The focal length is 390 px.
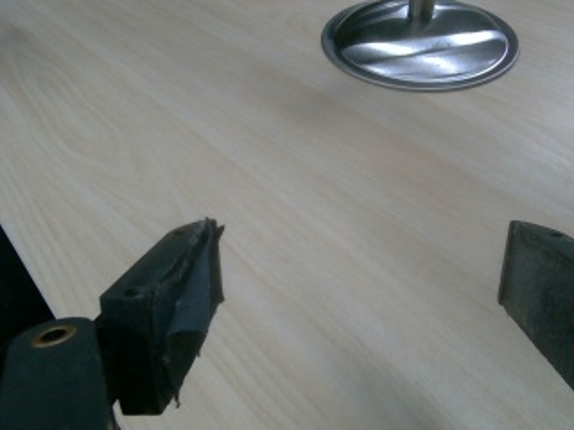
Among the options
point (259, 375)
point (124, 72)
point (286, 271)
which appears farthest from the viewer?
point (124, 72)

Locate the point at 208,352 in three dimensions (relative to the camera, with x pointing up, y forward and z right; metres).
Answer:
(-0.053, 0.155, -0.030)

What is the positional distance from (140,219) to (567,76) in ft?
0.930

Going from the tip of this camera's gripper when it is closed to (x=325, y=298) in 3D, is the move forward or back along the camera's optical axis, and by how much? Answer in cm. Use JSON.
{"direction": "forward", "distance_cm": 5.2}

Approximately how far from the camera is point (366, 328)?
15.3 cm

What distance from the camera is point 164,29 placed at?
1.129 feet

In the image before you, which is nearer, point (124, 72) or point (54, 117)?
point (54, 117)

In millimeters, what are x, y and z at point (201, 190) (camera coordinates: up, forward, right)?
(13, 212, -45)

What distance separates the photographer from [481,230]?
0.176 metres

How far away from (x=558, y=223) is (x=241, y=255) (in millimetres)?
151

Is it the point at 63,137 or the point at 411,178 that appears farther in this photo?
the point at 63,137

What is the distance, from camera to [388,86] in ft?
0.835

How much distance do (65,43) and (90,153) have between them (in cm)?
16.1

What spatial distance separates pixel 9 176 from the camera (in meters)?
0.238

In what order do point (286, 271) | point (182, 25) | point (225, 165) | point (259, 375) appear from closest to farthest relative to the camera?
point (259, 375) → point (286, 271) → point (225, 165) → point (182, 25)

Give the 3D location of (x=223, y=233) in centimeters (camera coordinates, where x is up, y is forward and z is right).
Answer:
(-0.9, 19.2, -3.0)

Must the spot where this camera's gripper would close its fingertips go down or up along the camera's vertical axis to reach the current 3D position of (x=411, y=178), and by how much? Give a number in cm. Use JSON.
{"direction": "up", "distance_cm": 2.6}

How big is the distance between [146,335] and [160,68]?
0.908ft

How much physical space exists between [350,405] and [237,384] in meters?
0.042

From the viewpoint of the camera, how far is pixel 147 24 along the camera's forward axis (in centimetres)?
35.4

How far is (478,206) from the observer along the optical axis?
0.184 metres

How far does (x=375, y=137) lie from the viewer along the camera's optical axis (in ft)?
0.737

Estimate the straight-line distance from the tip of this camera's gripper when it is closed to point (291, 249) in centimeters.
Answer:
7.3

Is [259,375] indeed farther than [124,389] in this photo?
Yes

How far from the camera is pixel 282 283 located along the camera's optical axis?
170mm

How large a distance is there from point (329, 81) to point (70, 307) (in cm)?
20.1

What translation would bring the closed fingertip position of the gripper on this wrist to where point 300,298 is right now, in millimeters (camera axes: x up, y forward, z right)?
(-29, 54, -14)
